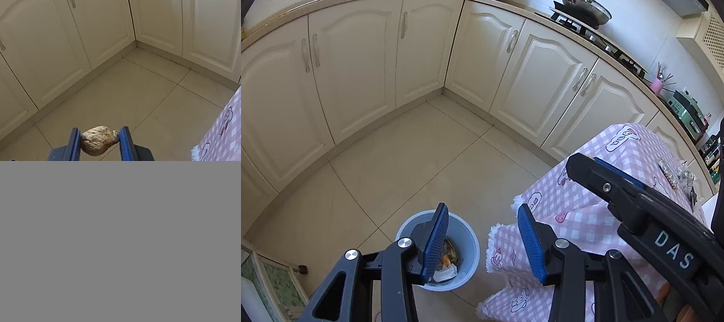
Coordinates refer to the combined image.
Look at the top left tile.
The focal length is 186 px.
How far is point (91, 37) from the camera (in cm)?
112.2
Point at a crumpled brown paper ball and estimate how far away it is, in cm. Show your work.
Location: (99, 140)
Endpoints: (99, 126), (99, 155)
Span in pixels = 155 - 126 = 29 px
True span ≈ 2.0 cm
Depth = focal length * true span / span in pixels = 186 * 2.0 / 29 = 12.8 cm
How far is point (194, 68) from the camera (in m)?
1.096
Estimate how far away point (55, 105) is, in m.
1.185
